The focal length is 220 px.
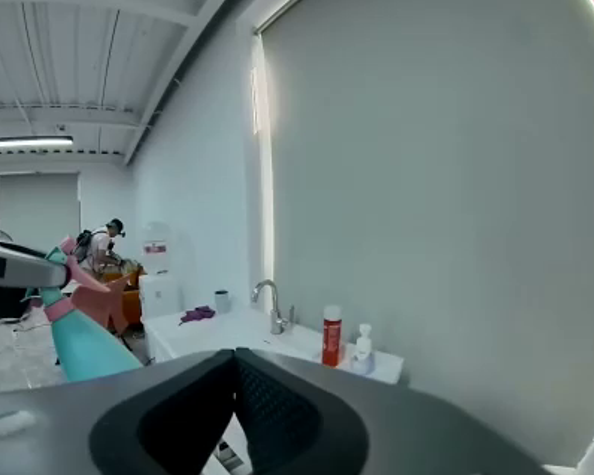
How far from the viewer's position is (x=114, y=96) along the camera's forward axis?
6.210 ft

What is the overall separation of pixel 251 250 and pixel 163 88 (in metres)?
2.027

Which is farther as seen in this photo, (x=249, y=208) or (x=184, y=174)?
(x=184, y=174)

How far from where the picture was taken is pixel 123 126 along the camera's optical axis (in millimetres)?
2349

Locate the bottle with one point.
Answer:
[96,344]

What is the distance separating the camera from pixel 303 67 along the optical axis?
1.028 meters

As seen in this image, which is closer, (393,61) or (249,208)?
(393,61)

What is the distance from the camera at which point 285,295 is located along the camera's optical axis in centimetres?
124.3

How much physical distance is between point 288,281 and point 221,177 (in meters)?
0.763

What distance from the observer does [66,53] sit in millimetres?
967

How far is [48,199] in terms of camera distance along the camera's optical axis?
8.852 feet

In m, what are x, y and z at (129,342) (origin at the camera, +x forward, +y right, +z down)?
(2.008, -1.886, 1.276)

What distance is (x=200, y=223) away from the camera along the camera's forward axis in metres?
1.577

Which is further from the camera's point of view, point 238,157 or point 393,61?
point 238,157

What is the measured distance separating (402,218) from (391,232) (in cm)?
6.3

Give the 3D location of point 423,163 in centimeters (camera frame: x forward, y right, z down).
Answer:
(77.0, 45.3, -25.3)

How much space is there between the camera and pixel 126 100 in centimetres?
206.7

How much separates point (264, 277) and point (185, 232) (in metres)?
0.977
